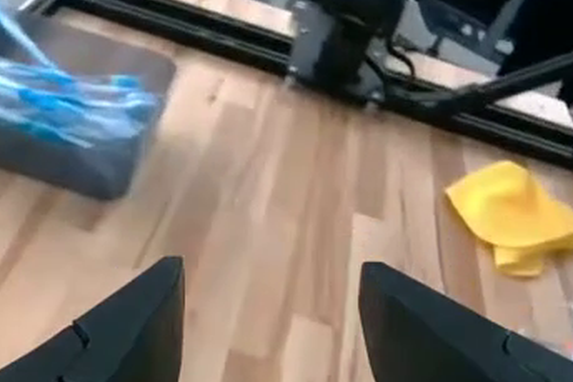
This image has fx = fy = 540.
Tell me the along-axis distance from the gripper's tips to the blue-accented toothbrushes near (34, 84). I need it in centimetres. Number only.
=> 37.6
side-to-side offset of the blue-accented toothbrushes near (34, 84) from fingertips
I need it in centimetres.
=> left: 18.0
